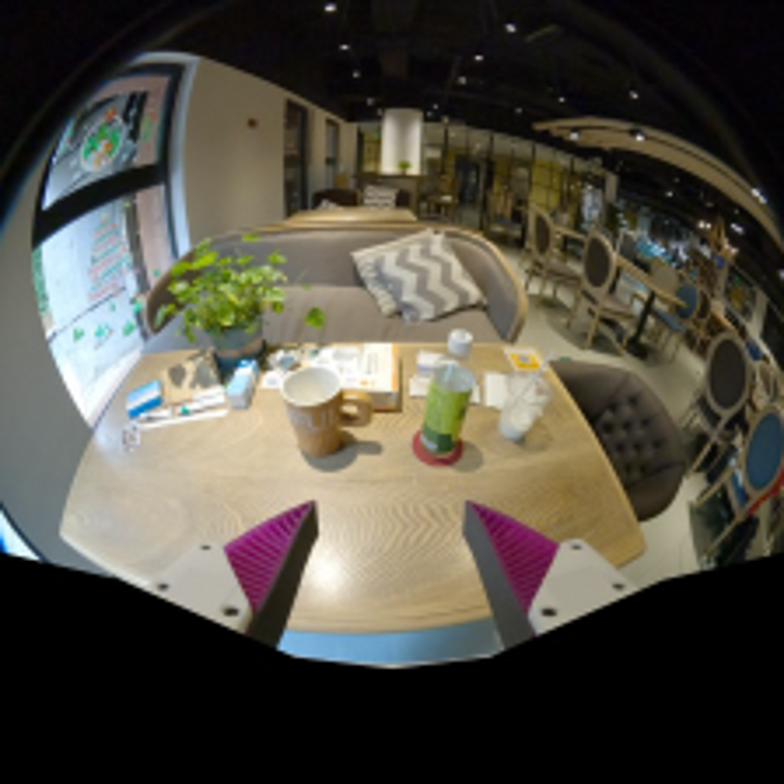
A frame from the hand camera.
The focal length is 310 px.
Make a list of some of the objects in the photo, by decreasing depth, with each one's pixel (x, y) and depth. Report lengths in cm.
1. green potted plant: [614, 218]; 424.1 cm
2. chevron pillow: [372, 194]; 331.1 cm
3. gray sofa: [320, 267]; 144.8 cm
4. chevron pillow: [365, 260]; 138.4 cm
5. chevron pillow: [425, 278]; 127.1 cm
6. gray tufted armchair: [635, 428]; 74.4 cm
7. book: [372, 369]; 58.7 cm
8. book: [190, 379]; 57.9 cm
9. blue small box: [243, 383]; 55.4 cm
10. green potted plant: [225, 299]; 52.0 cm
11. blue small box: [148, 397]; 51.6 cm
12. red coaster: [421, 453]; 50.5 cm
13. clear plastic cup: [526, 393]; 48.0 cm
14. brown mug: [313, 397]; 47.2 cm
15. green plastic bottle: [449, 393]; 40.2 cm

